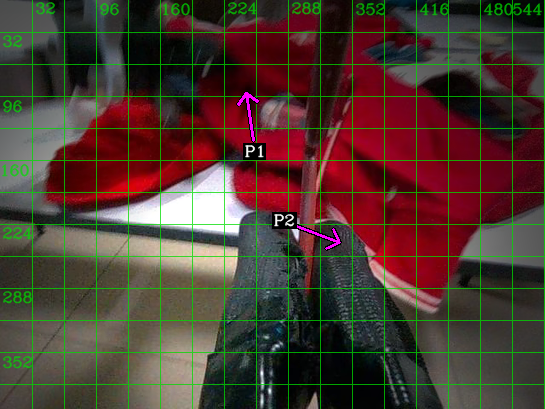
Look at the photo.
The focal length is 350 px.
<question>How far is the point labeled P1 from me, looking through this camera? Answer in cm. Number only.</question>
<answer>32.0</answer>
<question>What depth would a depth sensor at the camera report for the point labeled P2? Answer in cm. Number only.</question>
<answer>7.8</answer>
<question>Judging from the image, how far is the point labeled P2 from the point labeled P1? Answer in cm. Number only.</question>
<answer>26.8</answer>
